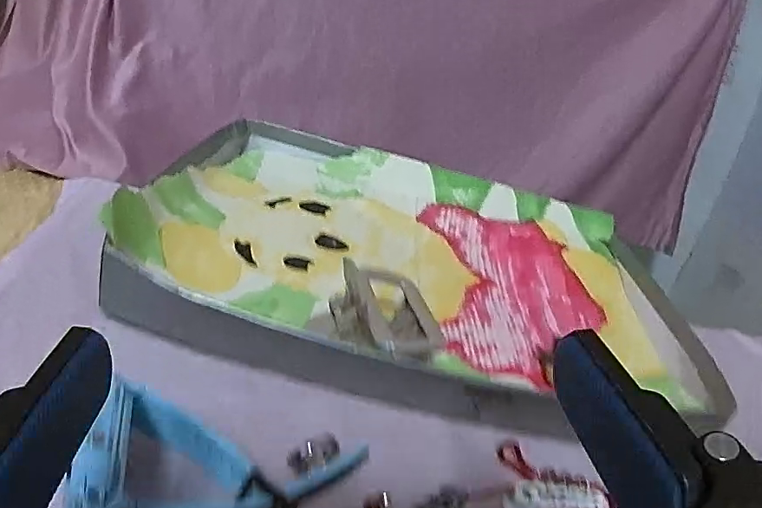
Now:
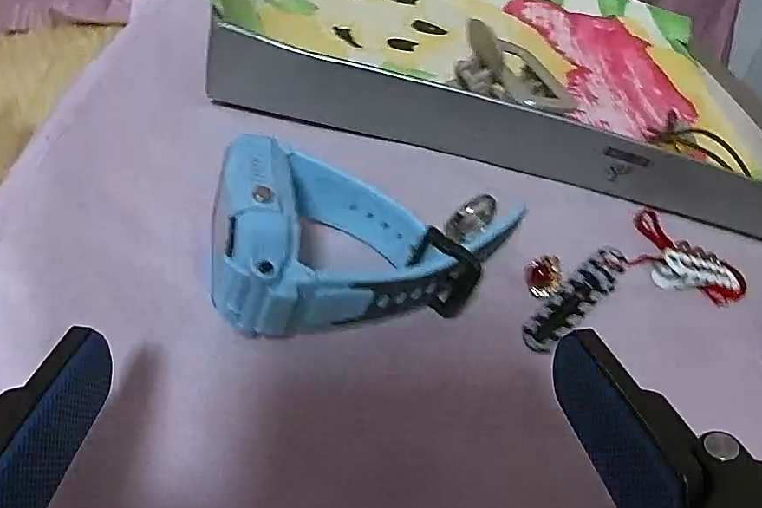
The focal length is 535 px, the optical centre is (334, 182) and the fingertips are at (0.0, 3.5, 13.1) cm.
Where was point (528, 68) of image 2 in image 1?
[406, 301]
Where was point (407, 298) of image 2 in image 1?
out of view
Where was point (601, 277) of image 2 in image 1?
out of view
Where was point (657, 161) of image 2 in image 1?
[520, 397]
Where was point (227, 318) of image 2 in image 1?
out of view
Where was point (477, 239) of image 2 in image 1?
[309, 480]
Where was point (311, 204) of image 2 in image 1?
[161, 433]
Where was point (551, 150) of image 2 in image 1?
[411, 389]
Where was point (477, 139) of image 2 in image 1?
[336, 377]
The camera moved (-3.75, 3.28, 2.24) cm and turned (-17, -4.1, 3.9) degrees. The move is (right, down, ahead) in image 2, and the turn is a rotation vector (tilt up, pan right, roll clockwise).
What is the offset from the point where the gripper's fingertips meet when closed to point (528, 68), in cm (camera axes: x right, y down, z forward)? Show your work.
Same point in image 1: (406, 301)
Lens distortion: too large to triangulate
Depth ≈ 24.3 cm
Right of the camera ≈ 9.4 cm
Down from the camera ≈ -5.5 cm
Offset = (right, down, depth) − fingertips = (9.4, -5.5, 24.3) − (0.0, 3.5, 13.1) = (9.4, -9.0, 11.2) cm
Between the fingers? no
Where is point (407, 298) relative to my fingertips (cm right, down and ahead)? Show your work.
Same point in image 1: out of view, so can't triangulate
Depth ≈ 14.6 cm
Right of the camera = (x − centre x) × depth / focal length = (407 − 334) × 14.6 / 535 = 2.0 cm
Down from the camera = (y − centre y) × depth / focal length = (298 − 182) × 14.6 / 535 = 3.2 cm
Offset = (right, down, depth) − fingertips = (2.0, 3.2, 14.6) − (0.0, 3.5, 13.1) = (2.0, -0.3, 1.5) cm
Between the fingers? no
